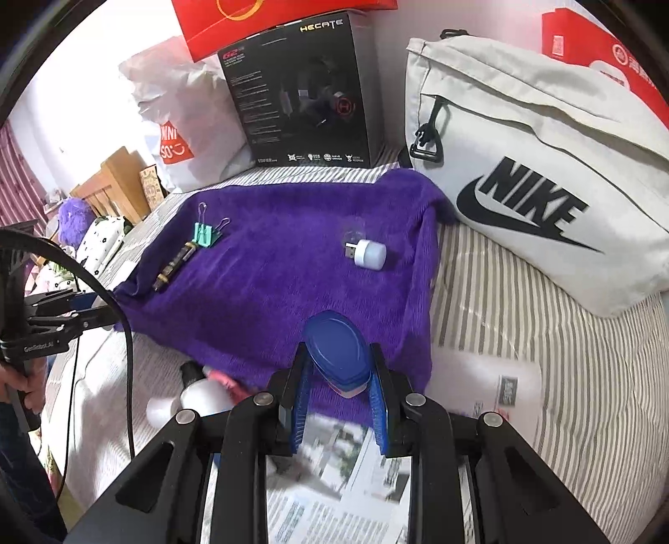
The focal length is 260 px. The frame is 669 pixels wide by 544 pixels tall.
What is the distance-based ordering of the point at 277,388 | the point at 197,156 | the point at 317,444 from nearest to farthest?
the point at 277,388
the point at 317,444
the point at 197,156

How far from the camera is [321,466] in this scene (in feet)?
0.452

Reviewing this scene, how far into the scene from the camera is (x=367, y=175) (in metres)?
0.336

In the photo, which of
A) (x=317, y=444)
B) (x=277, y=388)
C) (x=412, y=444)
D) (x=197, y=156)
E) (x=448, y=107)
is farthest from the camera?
(x=197, y=156)

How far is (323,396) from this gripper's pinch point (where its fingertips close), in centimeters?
2.8

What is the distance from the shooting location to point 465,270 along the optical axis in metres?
0.214

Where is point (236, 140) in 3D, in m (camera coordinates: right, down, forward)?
(-0.178, -0.246, 0.365)

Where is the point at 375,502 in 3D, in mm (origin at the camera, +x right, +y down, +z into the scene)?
(22, 136, 117)

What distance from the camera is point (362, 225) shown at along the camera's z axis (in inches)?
10.08

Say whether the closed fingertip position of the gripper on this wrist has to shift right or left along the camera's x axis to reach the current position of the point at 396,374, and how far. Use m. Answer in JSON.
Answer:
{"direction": "right", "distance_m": 0.021}

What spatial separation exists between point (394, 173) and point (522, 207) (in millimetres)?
138

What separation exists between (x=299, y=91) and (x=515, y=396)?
403 mm

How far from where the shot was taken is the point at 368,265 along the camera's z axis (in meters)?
0.215

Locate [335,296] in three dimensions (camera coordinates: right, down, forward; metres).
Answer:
(-0.004, 0.010, 0.213)

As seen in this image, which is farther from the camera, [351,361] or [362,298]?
[362,298]

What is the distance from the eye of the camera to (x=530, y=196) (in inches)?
6.13

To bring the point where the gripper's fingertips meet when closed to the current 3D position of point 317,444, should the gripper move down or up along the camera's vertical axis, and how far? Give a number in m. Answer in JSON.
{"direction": "down", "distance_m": 0.071}

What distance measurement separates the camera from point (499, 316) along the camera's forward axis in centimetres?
18.1

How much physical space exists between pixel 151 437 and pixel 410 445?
8.96 inches

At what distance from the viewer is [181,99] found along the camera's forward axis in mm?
251

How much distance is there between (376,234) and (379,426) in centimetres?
19.7

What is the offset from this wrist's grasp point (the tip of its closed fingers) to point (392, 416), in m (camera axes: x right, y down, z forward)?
(0.015, 0.004, -0.058)

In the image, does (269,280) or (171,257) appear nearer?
(269,280)

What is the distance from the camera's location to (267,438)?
66 millimetres

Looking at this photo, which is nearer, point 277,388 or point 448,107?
point 277,388

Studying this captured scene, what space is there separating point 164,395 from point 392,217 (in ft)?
0.916

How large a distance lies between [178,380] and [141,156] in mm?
895
